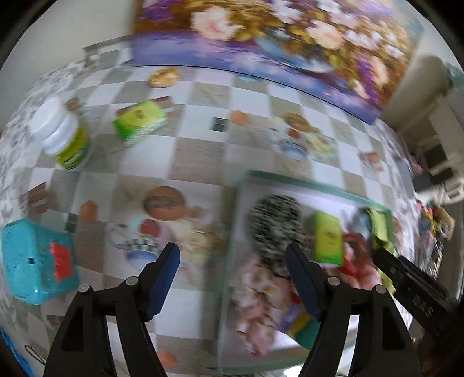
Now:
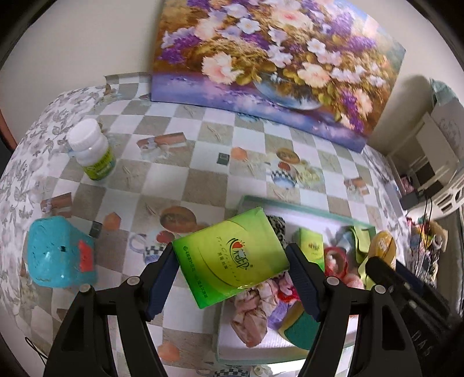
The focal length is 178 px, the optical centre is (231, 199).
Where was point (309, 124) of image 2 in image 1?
[319, 88]
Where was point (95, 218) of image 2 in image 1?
[71, 210]
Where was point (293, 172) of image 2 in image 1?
[303, 142]
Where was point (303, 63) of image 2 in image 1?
[313, 21]
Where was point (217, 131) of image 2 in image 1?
[211, 93]
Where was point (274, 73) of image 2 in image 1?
[279, 29]
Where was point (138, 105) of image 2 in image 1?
[119, 72]
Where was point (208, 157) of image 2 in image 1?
[201, 122]
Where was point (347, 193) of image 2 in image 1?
[362, 169]
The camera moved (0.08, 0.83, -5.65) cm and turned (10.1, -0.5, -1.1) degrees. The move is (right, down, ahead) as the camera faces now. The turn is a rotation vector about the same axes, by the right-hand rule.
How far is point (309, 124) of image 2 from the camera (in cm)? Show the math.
Same point in image 1: (319, 88)
Lens distortion: too large to triangulate
Depth by eye ~ 37.8 cm
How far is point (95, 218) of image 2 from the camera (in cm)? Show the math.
Same point in image 1: (71, 210)
Lens distortion: too large to triangulate
Depth by eye ~ 21.4 cm
